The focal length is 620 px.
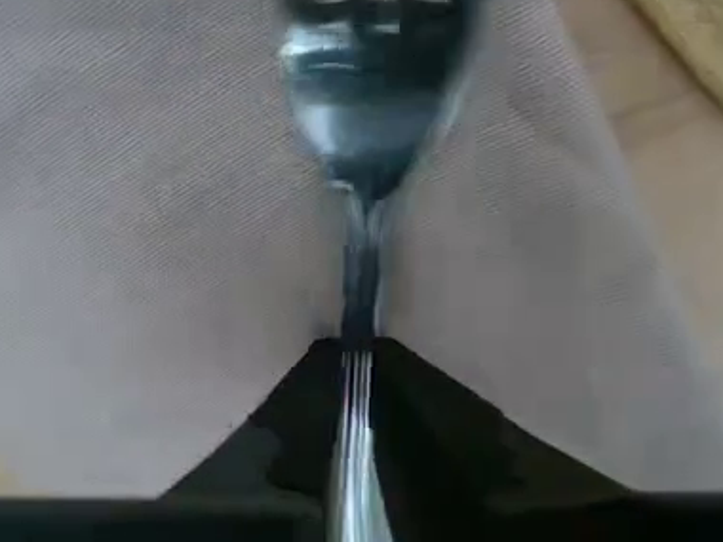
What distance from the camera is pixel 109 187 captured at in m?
0.104

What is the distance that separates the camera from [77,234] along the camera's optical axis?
108mm

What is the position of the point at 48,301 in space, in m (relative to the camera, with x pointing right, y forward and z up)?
(-0.061, 0.113, -0.006)

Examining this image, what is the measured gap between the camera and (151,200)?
10.5cm

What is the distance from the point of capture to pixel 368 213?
4.13 inches

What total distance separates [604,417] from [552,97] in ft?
0.202

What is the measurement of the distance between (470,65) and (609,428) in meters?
0.074

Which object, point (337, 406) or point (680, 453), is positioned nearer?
point (337, 406)

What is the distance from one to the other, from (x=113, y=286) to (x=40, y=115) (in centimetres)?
3.3

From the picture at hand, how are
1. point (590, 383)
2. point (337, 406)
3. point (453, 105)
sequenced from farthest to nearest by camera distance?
point (590, 383) > point (453, 105) > point (337, 406)

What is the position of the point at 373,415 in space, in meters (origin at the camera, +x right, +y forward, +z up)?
(0.002, 0.092, -0.021)

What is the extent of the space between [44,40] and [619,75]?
3.60 inches

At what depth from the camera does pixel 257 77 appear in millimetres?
97

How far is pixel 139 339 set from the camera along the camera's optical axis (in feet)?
0.382

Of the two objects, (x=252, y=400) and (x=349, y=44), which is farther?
(x=252, y=400)

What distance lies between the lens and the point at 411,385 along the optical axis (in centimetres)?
8.4

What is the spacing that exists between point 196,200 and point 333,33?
0.036 meters

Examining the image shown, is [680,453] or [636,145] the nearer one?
[636,145]

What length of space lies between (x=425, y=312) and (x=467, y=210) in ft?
0.065

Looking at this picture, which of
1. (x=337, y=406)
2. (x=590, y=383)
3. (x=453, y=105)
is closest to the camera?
(x=337, y=406)

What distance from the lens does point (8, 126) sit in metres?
0.100

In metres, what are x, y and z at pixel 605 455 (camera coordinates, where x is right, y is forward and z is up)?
(0.047, 0.125, -0.036)

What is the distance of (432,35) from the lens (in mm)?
93
